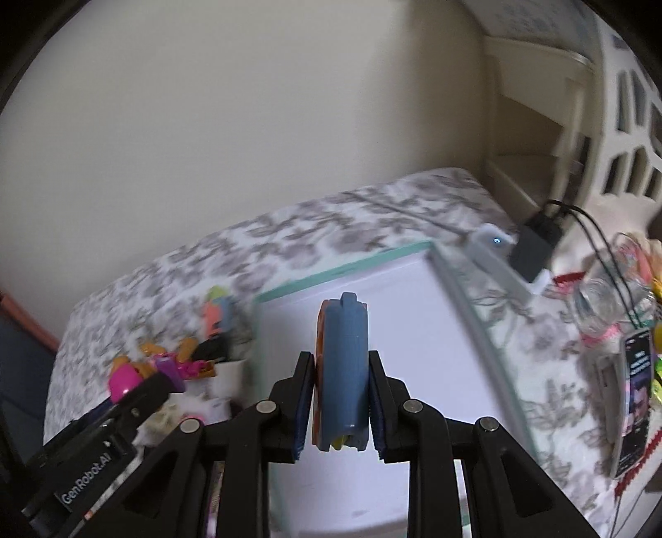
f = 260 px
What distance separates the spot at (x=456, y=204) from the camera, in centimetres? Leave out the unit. 36.1
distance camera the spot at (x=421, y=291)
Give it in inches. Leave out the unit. 11.3
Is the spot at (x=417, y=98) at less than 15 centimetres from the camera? No.
